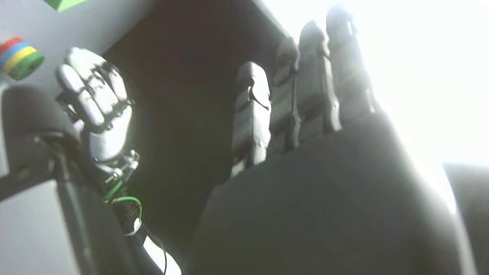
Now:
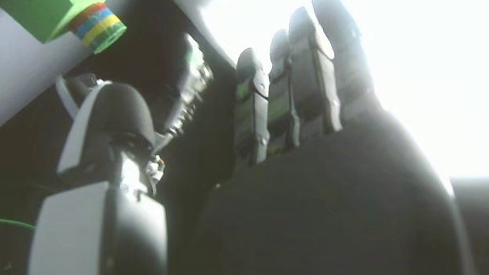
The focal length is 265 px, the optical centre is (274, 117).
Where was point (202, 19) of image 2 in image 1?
out of view
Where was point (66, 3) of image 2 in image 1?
out of view
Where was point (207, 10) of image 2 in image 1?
out of view
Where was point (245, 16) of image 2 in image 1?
out of view
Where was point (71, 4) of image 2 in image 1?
out of view
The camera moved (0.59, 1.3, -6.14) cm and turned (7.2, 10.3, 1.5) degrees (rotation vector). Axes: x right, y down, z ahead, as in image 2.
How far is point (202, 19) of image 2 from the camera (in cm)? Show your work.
Match in image 1: out of view, so can't triangulate
Depth by eye ≈ 61.4 cm
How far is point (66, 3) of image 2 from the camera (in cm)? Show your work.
Match in image 1: out of view, so can't triangulate
Depth by eye ≈ 22.7 cm
